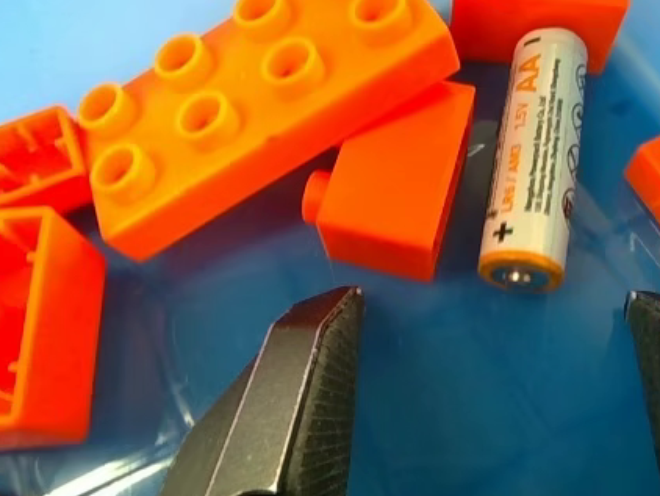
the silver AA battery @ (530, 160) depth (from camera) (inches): 4
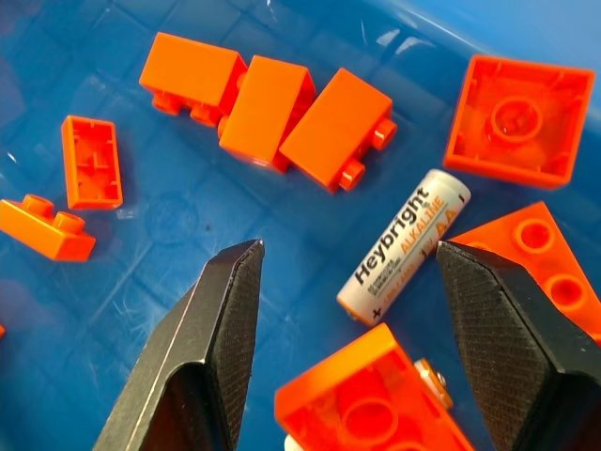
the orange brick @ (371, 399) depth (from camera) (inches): 4
